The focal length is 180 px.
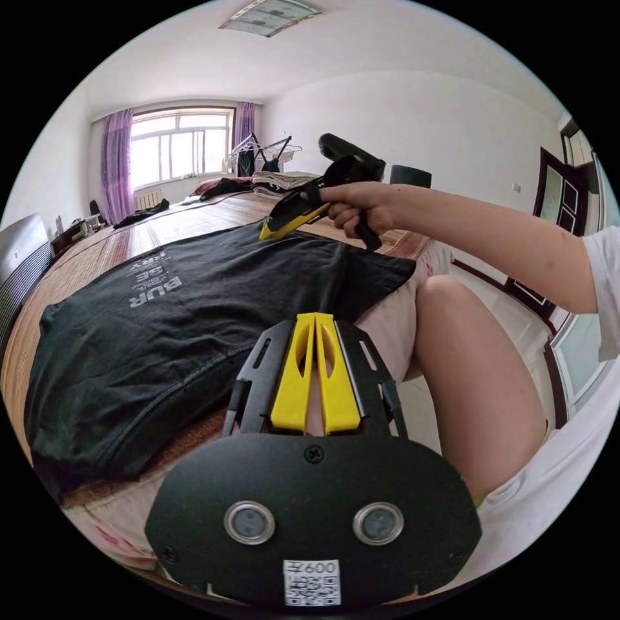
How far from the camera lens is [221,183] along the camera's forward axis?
1159mm

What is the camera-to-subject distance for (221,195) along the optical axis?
1.186 meters

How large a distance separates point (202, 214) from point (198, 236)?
0.459m

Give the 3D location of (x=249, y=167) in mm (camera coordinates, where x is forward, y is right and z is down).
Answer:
(2520, -1185, -2698)

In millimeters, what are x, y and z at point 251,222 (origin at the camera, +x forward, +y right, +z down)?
(614, -241, -357)

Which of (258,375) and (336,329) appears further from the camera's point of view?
(336,329)

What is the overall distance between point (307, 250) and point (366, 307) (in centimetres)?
23.0

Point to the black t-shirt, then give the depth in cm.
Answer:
[194, 303], 23.6 cm

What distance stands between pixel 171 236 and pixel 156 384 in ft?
2.134

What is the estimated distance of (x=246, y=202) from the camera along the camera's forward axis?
93.0cm

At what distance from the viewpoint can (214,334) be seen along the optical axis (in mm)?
197

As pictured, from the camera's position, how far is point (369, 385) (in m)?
0.076

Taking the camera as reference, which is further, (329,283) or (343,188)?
(329,283)

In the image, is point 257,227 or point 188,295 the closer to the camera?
point 188,295

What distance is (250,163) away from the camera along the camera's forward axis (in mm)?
2489

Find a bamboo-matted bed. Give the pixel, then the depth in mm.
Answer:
(194,219), 679 mm

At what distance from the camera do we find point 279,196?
3.209 ft

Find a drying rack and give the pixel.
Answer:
[258, 152]

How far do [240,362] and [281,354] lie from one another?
103mm

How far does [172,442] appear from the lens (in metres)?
0.108
